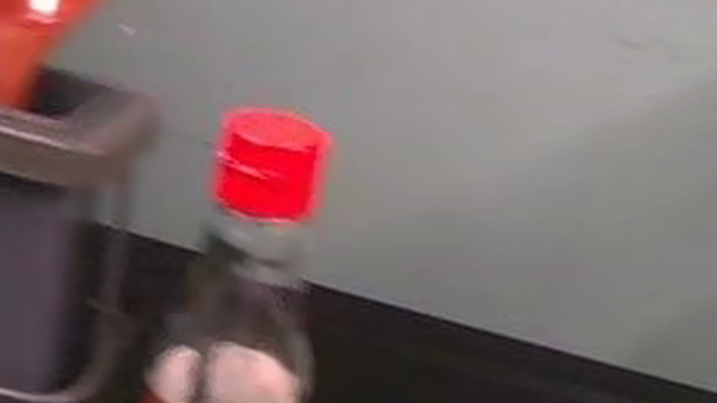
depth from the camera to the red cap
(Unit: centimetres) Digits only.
24.8
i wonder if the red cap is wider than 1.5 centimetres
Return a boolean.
True
